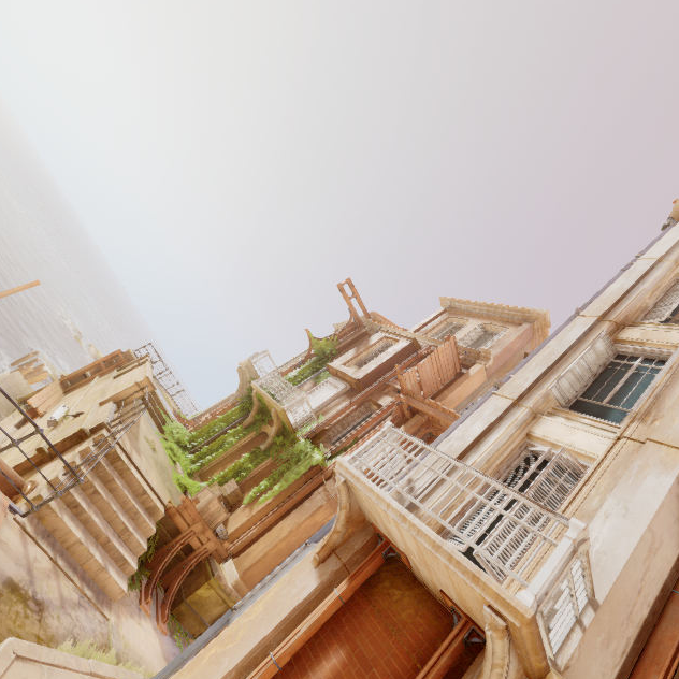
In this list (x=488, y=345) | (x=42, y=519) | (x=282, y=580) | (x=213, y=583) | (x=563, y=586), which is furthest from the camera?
(x=488, y=345)

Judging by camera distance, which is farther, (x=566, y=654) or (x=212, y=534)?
(x=212, y=534)

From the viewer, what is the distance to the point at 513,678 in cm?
343

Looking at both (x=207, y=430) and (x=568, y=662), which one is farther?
(x=207, y=430)

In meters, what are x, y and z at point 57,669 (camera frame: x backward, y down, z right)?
(-4.42, 4.29, -3.65)

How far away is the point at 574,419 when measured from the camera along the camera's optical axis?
682cm

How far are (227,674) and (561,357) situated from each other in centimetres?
870

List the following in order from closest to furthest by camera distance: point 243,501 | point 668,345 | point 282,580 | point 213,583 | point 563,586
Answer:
point 563,586
point 282,580
point 668,345
point 213,583
point 243,501

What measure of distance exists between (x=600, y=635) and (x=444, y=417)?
27.3ft

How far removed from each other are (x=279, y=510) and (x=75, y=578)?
6300 mm

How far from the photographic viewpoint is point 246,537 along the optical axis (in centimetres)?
1108

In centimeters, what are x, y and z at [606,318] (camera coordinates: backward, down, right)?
(-899, -53, 696)

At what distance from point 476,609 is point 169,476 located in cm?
1111

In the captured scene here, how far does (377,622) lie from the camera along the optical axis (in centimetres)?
485

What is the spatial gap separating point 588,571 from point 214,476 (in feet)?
42.2

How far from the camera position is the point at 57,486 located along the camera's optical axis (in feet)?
20.9

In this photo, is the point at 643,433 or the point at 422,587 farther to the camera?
the point at 643,433

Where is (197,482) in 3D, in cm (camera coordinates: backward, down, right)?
(-1393, 586, -578)

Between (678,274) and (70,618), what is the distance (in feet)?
52.7

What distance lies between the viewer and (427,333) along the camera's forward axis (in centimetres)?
1928

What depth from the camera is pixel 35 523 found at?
5.98 m

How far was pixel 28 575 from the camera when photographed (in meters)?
5.18

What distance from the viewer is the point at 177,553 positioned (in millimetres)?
9323
